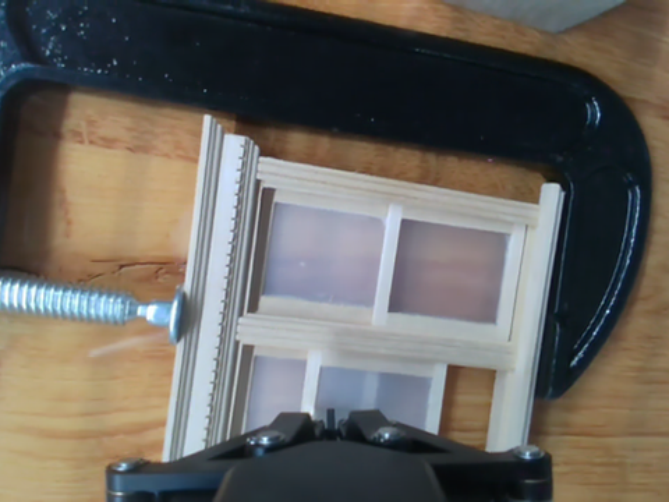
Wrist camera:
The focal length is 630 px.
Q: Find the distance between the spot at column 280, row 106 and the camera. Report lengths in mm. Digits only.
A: 248
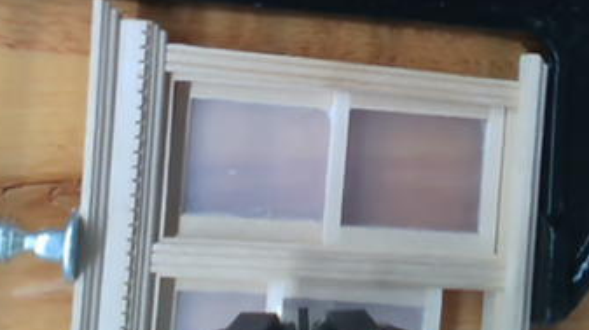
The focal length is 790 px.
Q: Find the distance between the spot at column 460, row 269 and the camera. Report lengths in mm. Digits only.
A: 267
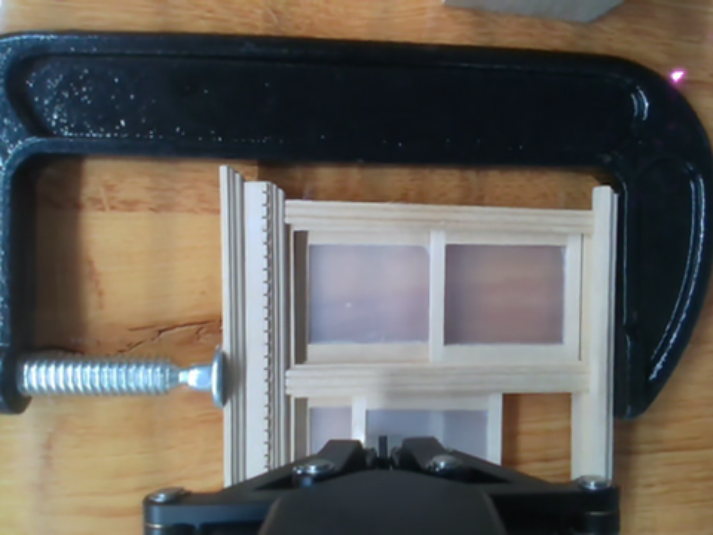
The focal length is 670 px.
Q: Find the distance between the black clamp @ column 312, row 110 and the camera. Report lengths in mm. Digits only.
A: 250
